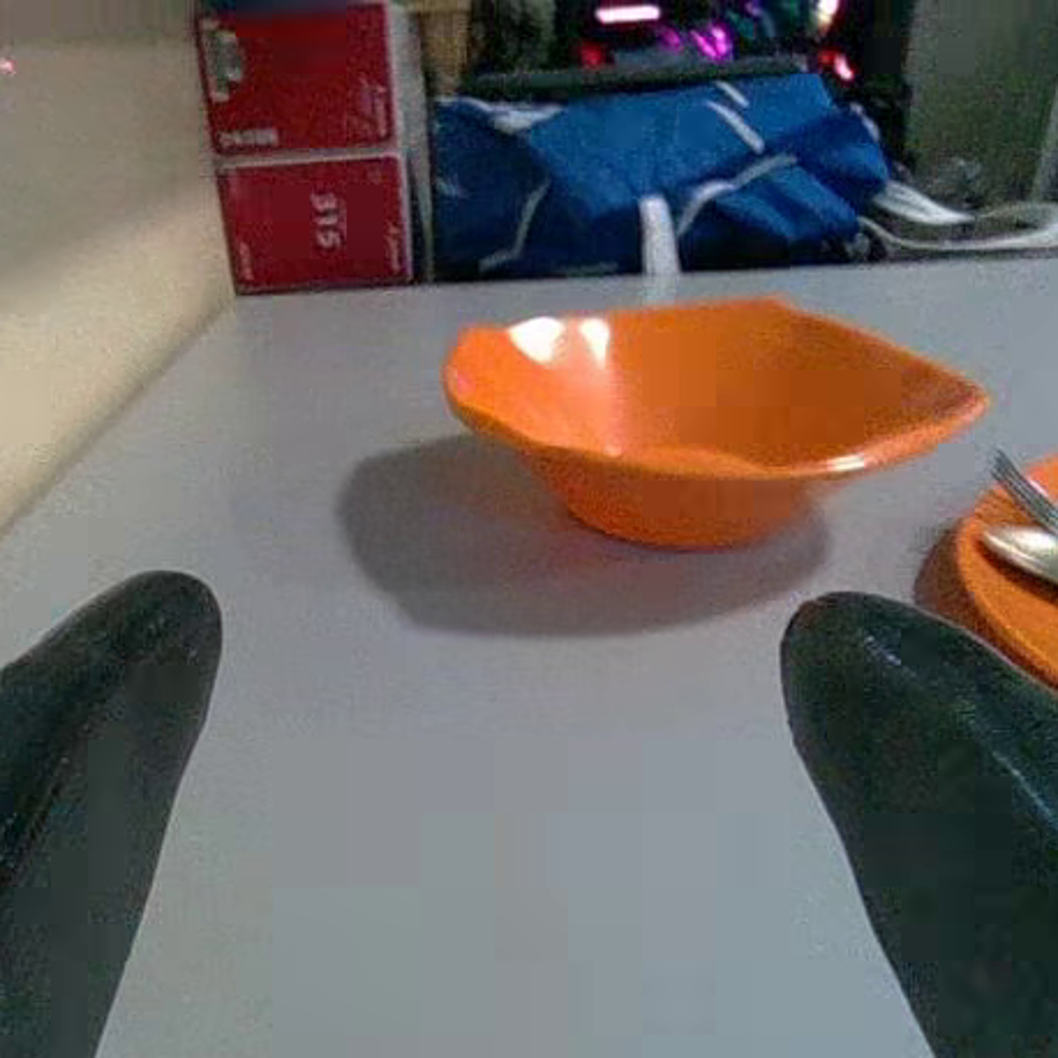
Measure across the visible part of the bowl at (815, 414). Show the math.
Physical span ~ 16.1 cm
Opposite edges: (505, 442), (988, 400)
Span in the image = sqrt((988 - 505)**2 + (442 - 400)**2) = 485 px
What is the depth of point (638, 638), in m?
0.31
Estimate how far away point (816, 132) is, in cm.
73.9
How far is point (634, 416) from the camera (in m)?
0.42
